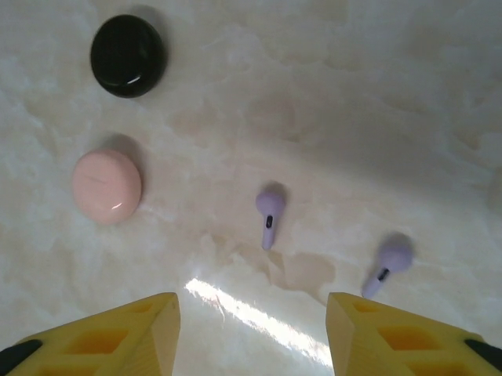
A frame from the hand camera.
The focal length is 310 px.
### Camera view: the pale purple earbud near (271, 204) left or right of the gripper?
right

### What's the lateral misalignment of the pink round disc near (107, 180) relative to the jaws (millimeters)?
left: 90 millimeters

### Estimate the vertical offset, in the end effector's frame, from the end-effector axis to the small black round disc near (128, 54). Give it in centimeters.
up: 6.7 centimeters

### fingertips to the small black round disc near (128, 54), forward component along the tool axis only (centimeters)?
13.1 centimeters

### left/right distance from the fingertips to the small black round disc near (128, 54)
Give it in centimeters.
left: 7.3 centimeters

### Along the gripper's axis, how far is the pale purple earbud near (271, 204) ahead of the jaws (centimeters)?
8.1 centimeters

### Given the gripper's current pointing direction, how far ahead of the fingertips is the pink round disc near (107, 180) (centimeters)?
10.8 centimeters

